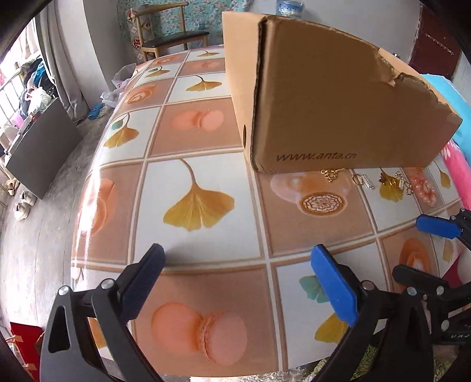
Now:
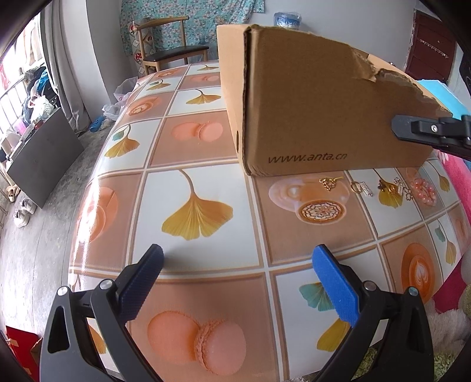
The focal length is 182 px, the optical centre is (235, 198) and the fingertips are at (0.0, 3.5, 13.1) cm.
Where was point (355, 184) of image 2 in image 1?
[357, 177]
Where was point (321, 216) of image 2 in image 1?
[321, 208]
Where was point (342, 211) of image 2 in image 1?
[343, 203]
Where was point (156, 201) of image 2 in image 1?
[157, 192]
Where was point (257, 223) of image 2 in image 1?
[258, 214]
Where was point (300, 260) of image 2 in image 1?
[300, 252]
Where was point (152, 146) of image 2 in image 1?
[152, 135]
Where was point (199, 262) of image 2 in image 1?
[200, 254]
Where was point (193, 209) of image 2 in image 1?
[195, 200]
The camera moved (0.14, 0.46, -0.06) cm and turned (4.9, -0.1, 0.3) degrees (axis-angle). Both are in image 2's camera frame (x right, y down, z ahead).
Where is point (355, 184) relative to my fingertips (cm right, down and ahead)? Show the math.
Match in image 1: (357, 177)
Lens distortion: too large to triangulate
Depth ≈ 14.7 cm
Right of the camera ≈ 11.5 cm
Down from the camera ≈ -1.3 cm
From the fingertips = (right, down, depth) − fingertips = (11.5, -1.3, 14.7) − (0.0, 3.5, 13.1) = (11.5, -4.8, 1.6) cm
Is that point where the fingertips would close? no
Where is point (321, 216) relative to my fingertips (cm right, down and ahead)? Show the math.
Match in image 1: (321, 208)
Lens distortion: small
With the camera's turn undone = (321, 208) rotated by (-4.9, 0.1, -0.3) degrees = (322, 223)
Parallax in y = 223 − 216 = 7 px, too small to triangulate
Depth ≈ 13.0 cm
Right of the camera ≈ 6.6 cm
Down from the camera ≈ 1.4 cm
From the fingertips = (right, down, depth) − fingertips = (6.6, 1.4, 13.0) − (0.0, 3.5, 13.1) = (6.6, -2.1, -0.1) cm
Is that point where the fingertips would close? no
